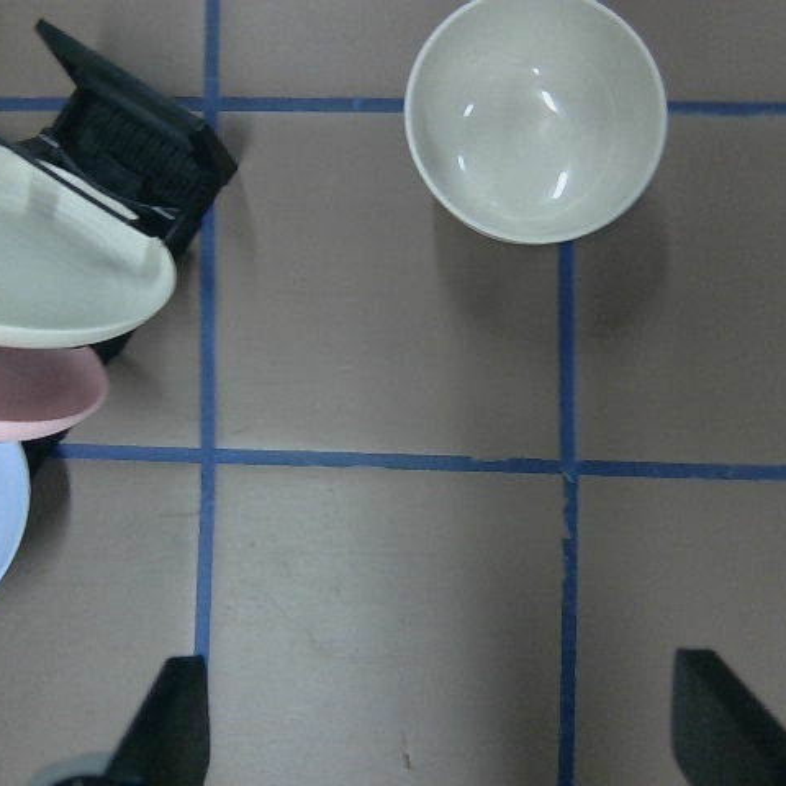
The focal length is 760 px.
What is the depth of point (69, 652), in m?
0.51
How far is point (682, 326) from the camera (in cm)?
49.9
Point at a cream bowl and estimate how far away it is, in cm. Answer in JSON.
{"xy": [537, 97], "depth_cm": 49.3}
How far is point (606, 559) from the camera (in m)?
0.50
